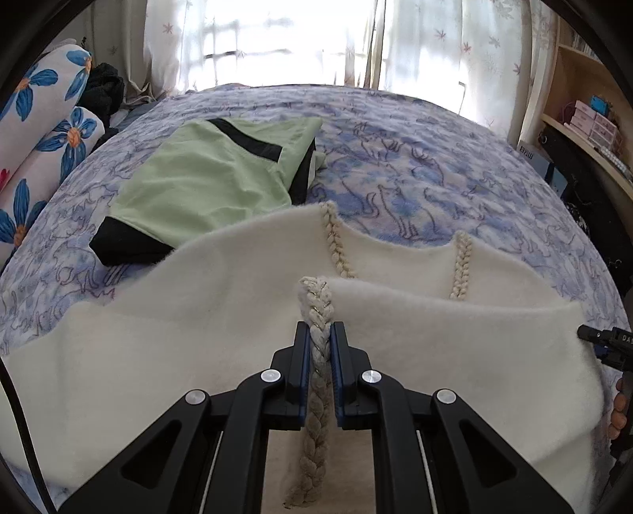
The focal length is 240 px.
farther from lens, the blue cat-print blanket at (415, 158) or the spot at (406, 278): blue cat-print blanket at (415, 158)
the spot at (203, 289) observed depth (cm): 20
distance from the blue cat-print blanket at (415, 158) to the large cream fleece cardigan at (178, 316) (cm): 46
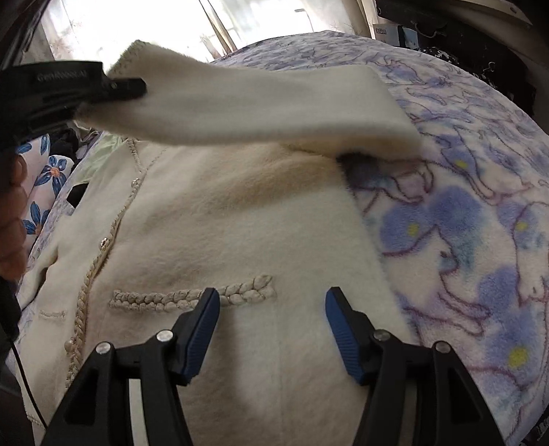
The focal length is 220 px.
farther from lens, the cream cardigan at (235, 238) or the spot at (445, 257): cream cardigan at (235, 238)
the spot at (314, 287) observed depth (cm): 12
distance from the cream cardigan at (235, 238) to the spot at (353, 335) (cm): 11
